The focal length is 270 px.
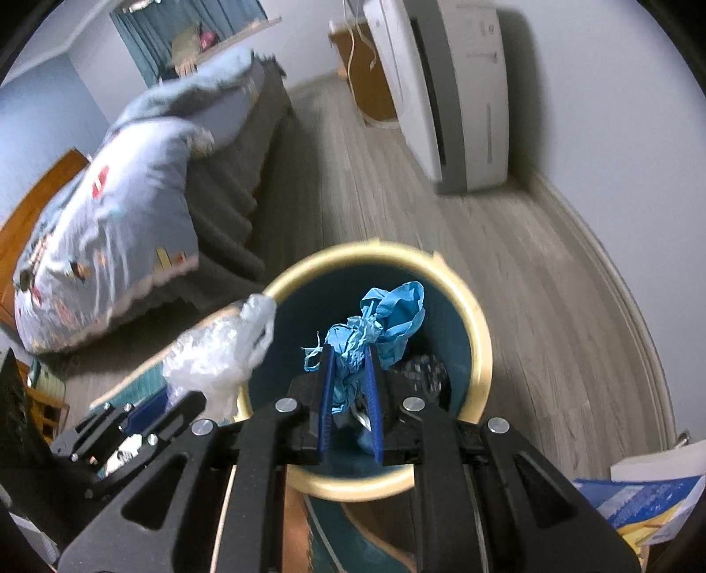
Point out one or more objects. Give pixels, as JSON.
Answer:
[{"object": "crumpled clear plastic bag", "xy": [220, 347]}]

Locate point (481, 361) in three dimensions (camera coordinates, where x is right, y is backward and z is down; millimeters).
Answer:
(108, -198, 60)

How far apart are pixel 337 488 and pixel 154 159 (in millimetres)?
491

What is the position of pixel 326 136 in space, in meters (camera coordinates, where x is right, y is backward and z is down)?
(-0.110, -1.174, -0.743)

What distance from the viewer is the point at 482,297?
507 millimetres

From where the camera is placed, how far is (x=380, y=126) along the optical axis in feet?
3.53

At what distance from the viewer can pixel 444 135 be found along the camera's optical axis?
544 mm

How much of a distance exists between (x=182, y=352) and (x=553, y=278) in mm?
639

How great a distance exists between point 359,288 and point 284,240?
525 millimetres

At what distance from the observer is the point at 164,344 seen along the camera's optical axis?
0.72 metres

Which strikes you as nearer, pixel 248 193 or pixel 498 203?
pixel 498 203

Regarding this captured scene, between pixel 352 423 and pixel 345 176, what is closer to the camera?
pixel 352 423

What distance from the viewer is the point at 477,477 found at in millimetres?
58

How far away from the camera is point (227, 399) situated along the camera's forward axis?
0.15 meters

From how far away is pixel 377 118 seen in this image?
106.8 centimetres

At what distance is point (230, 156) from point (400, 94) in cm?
51.5

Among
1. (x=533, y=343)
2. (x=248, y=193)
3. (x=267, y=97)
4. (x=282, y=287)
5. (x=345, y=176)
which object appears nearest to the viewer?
(x=282, y=287)

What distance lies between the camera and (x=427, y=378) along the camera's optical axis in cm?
36.3
